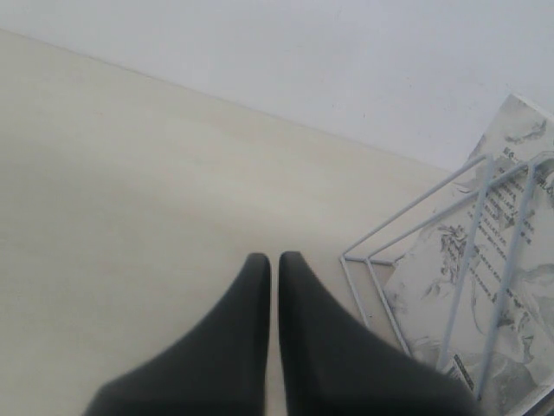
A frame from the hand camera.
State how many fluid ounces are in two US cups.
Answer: 16 fluid ounces
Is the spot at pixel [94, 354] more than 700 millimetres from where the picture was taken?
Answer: No.
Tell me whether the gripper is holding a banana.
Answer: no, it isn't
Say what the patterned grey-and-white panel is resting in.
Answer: a wire rack
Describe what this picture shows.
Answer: A dark two-fingered gripper is over a plain beige surface, with a metal wire rack holding a patterned grey-and-white panel at the right and a pale wall behind.
